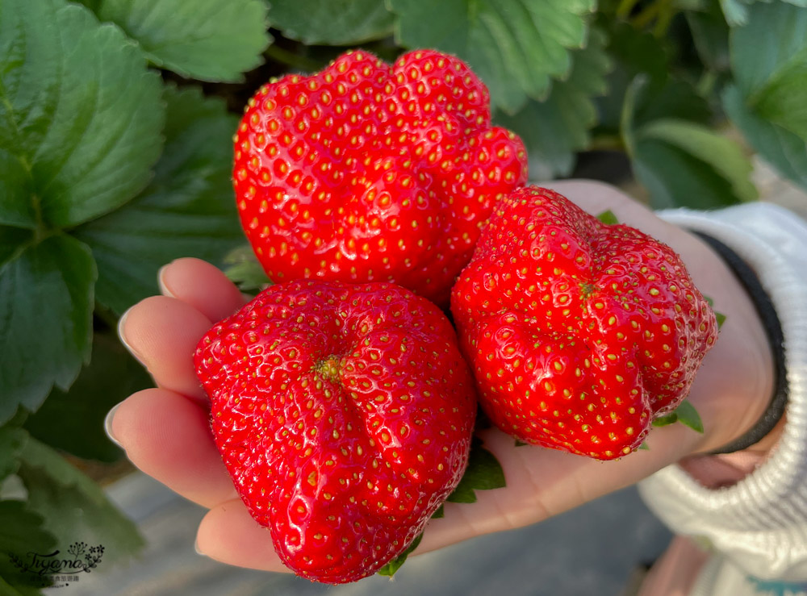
Q1. From the camera, how far is the ripe strawberry at pixel (340, 418)?
A1. roughly 20.8 centimetres

Q2. Is the ripe strawberry at pixel (340, 418) more than 5 centimetres wide, edge to edge? Answer yes or no.
A2. yes

